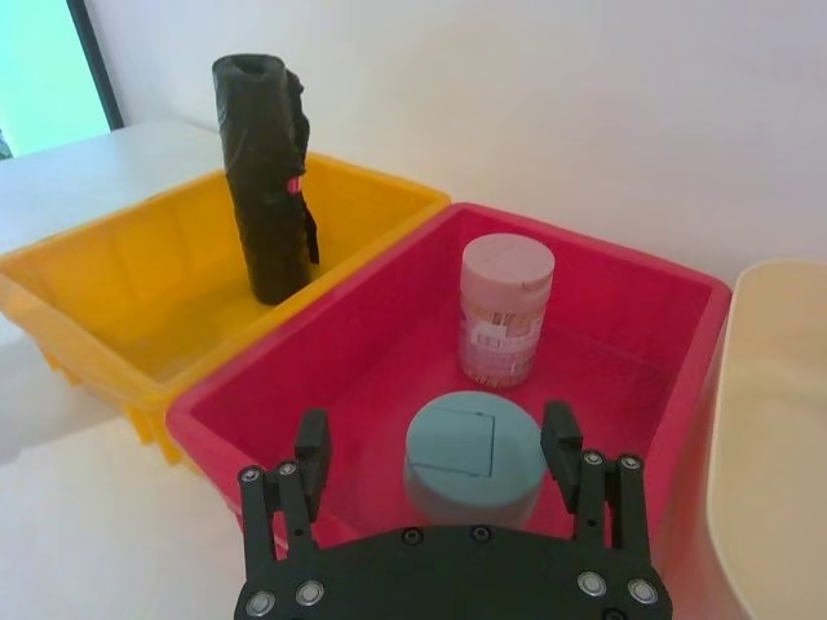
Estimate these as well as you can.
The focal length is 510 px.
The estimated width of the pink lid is 0.045 m.
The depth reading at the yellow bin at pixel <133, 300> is 0.359 m.
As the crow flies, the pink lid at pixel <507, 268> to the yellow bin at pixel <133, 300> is 0.266 m.
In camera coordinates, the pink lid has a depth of 0.266 m.
